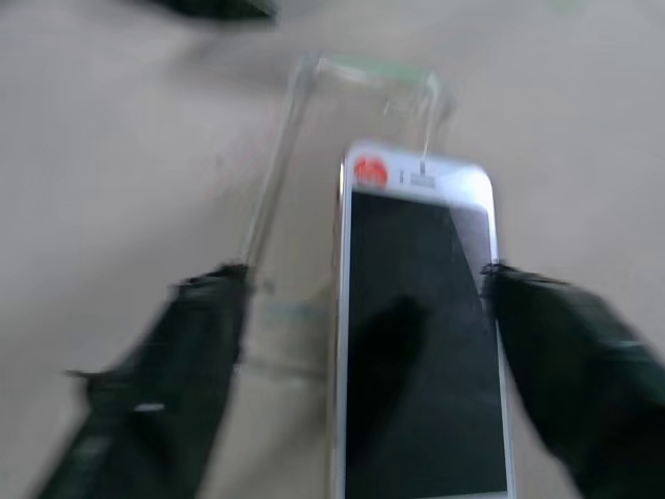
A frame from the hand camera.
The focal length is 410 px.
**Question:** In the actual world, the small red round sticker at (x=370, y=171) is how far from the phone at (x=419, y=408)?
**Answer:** 6.7 centimeters.

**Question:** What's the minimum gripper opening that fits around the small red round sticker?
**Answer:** 1.0 centimeters.

